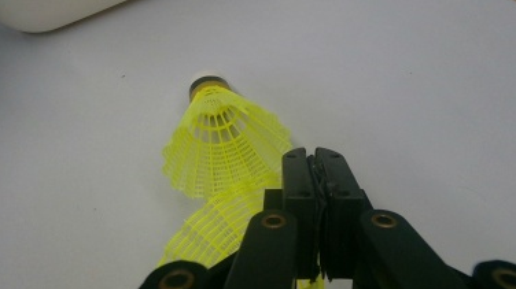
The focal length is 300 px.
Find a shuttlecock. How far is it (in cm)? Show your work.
Pixel: (225, 148)
Endpoints: (203, 196), (248, 100)
Size in the image = sqrt((248 - 203)**2 + (196 - 100)**2) = 106 px
Physical size ~ 5.9 cm
Distance = focal length * physical size / size in the image = 300 * 5.9 / 106 = 16.7 cm
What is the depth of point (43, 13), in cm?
21.7
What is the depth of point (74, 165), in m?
0.185
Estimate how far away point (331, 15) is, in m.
0.245
